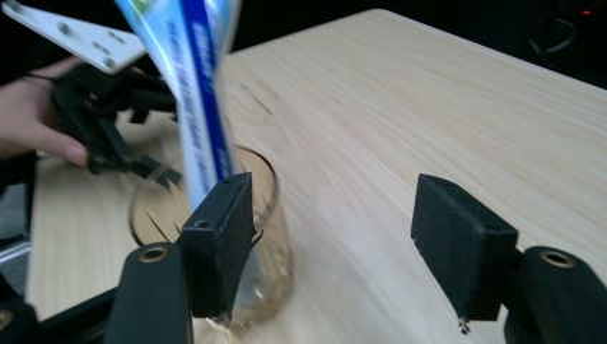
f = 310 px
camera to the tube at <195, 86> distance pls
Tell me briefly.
The distance between the lens and the tube at <195, 86> is 5.2 inches.

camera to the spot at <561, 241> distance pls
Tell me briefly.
The distance between the lens and the spot at <561, 241> is 9.1 inches.

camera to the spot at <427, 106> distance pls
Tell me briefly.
The distance between the lens and the spot at <427, 106> is 14.4 inches.

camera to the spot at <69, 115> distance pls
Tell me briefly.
The distance between the lens and the spot at <69, 115> is 10.3 inches.

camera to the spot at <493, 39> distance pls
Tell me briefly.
The distance between the lens and the spot at <493, 39> is 48.6 inches.

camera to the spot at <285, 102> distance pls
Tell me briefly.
The distance between the lens and the spot at <285, 102> is 15.7 inches.

